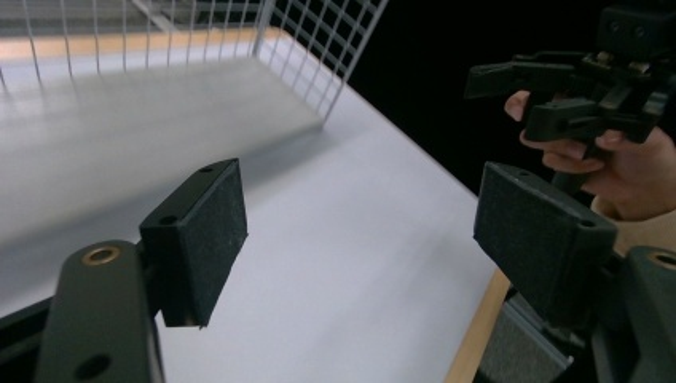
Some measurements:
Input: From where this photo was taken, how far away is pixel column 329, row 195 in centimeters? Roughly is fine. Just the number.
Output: 40
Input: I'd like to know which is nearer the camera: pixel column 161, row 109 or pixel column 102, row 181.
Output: pixel column 102, row 181
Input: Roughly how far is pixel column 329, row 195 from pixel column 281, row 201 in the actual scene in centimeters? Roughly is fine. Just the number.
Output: 6
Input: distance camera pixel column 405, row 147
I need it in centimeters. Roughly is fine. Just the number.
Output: 56
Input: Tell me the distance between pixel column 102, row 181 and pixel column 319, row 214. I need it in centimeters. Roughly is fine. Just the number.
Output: 20
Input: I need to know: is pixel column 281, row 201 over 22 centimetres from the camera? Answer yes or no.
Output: yes
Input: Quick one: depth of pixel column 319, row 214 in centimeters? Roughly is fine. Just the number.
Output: 38
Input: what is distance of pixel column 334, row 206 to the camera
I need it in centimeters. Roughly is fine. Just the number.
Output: 40
